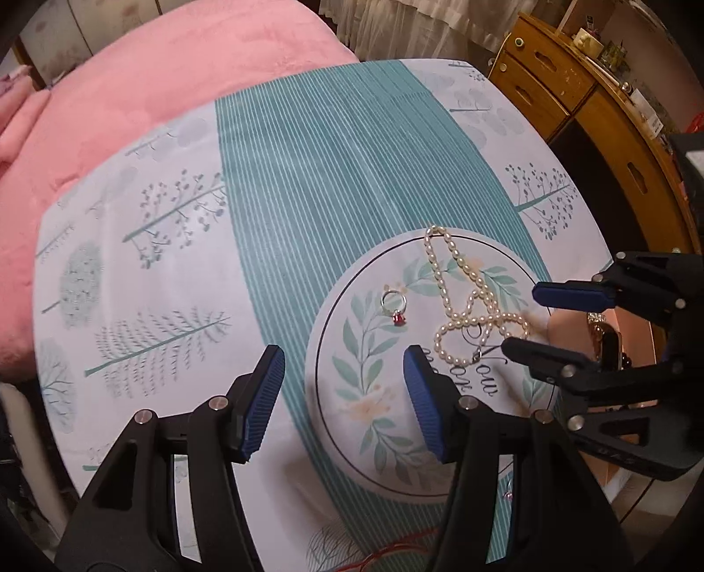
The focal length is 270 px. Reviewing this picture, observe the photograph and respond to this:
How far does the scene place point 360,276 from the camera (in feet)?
0.59

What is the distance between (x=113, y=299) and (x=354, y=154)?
0.782 feet

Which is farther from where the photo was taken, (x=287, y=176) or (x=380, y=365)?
(x=287, y=176)

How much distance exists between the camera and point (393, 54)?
37.67 inches

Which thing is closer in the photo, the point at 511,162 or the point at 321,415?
the point at 321,415

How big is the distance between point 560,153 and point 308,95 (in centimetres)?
90.5

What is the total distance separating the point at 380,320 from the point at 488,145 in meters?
0.21

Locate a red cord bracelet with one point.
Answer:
[395, 547]

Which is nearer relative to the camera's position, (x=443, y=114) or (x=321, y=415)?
(x=321, y=415)

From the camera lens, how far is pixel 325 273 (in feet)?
0.59

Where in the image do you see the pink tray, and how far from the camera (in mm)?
(571, 325), 147 mm

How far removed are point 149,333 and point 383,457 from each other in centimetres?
18.5

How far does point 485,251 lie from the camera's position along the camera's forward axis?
0.19 meters

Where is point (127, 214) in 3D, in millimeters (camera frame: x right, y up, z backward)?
(-200, 56, -185)

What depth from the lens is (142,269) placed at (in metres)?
0.17

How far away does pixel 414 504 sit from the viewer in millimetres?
135

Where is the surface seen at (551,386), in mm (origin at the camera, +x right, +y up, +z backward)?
(170, -90, -162)

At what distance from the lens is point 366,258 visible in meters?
0.18

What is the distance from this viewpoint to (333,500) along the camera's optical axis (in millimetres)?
134
